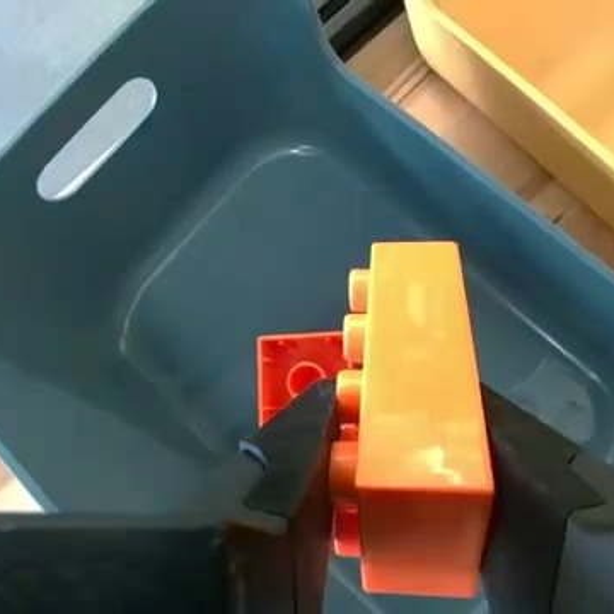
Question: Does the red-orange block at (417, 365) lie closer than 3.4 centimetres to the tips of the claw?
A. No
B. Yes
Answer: B.

